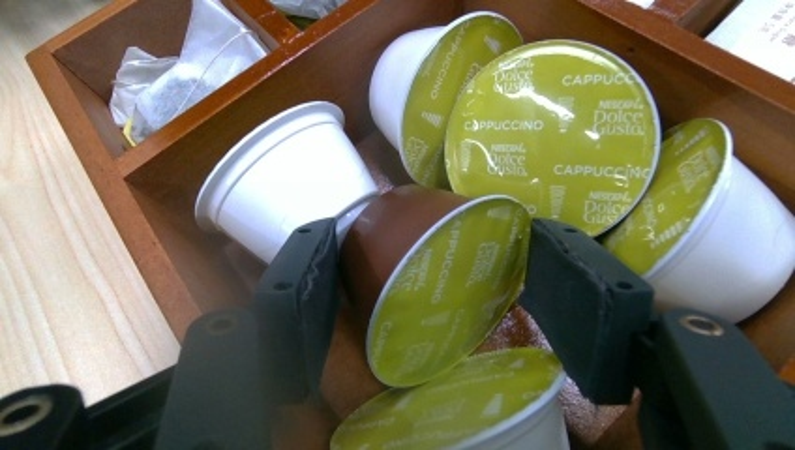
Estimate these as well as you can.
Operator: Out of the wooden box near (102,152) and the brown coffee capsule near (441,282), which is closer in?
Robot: The brown coffee capsule is closer.
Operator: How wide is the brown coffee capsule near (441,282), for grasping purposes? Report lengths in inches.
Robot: roughly 1.5 inches
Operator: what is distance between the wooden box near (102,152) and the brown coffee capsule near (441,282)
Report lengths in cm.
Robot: Close to 9.6 centimetres.
